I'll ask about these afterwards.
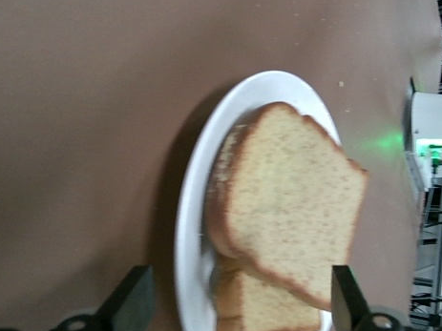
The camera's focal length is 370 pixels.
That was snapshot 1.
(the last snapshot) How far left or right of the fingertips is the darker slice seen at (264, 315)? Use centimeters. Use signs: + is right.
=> +1.0
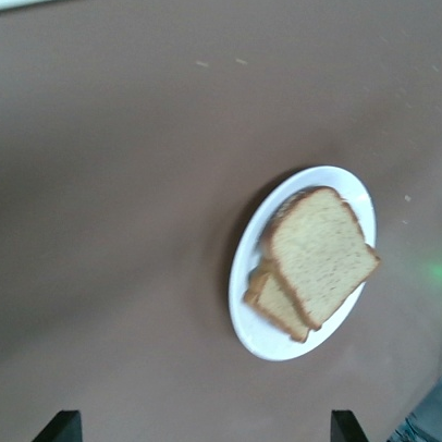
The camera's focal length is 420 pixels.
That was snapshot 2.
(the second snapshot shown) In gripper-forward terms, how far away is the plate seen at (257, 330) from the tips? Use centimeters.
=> 30.8
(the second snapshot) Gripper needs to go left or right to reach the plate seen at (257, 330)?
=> right
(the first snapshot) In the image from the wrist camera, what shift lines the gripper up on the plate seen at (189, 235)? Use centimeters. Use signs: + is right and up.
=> [-3.2, +0.5]
